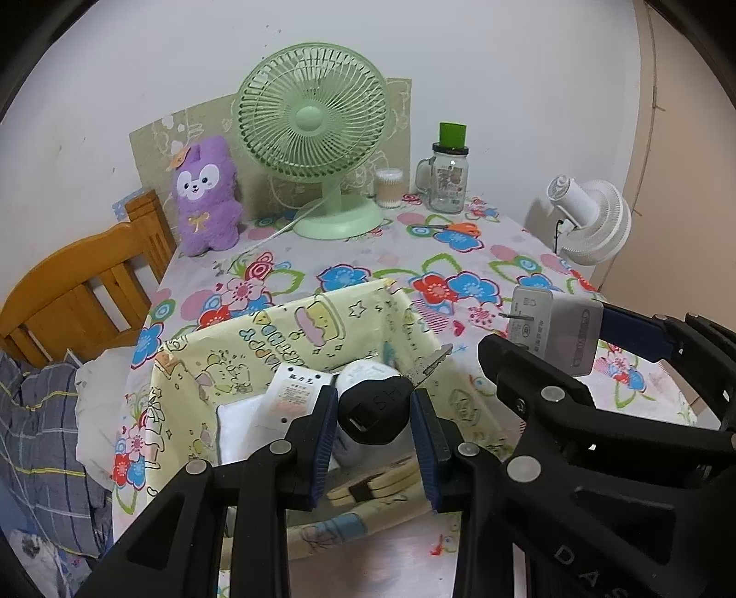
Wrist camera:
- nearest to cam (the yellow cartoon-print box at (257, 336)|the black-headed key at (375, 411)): the black-headed key
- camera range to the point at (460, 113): 50.4 cm
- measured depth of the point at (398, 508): 10.3 cm
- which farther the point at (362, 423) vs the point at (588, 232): the point at (588, 232)
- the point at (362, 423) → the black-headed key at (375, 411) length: 0.8 cm
